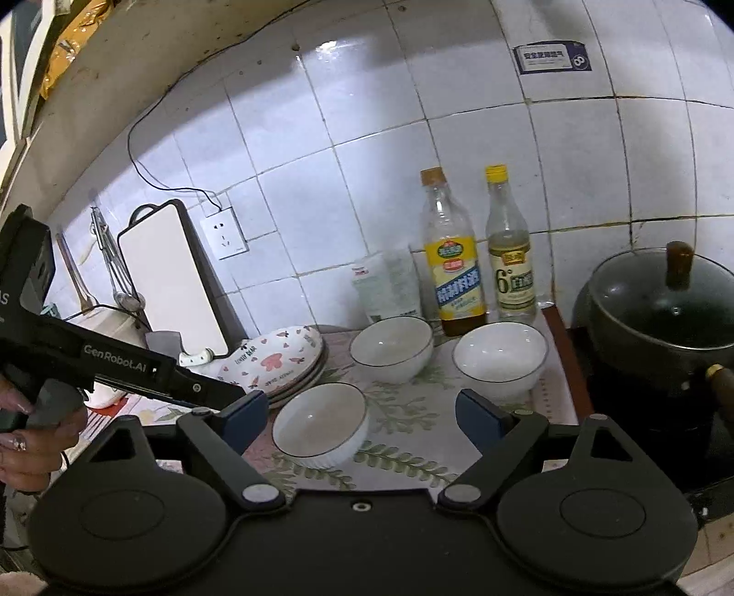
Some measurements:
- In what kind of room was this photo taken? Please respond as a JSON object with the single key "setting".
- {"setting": "kitchen"}
- What distance separates the cutting board at pixel column 174, row 279 from the camera? (in centimeters) Use a full sentence.
- The camera is 67.3 centimeters from the cutting board at pixel column 174, row 279.
- farther from camera: pixel column 485, row 278 or the wall socket at pixel column 225, row 234? Use a full sentence.
- The wall socket at pixel column 225, row 234 is further away.
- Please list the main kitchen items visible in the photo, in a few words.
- Bowls, plates, bottles, cutting board, lidded pan
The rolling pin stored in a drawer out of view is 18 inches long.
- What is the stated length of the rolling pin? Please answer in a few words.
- 18 inches
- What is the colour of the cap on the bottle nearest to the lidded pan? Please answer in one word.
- Yellow
